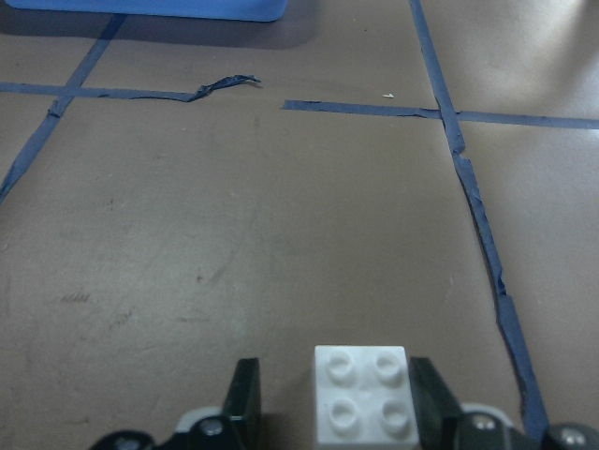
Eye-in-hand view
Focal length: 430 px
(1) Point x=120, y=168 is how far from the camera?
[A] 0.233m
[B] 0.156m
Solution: A
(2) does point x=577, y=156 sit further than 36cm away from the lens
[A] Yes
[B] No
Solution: B
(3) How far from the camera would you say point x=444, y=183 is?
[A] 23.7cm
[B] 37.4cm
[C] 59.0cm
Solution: A
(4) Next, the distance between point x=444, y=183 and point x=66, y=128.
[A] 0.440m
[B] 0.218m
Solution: B
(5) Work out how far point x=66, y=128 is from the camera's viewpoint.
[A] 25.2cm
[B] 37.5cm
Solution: A
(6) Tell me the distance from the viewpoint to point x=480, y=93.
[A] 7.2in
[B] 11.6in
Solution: B
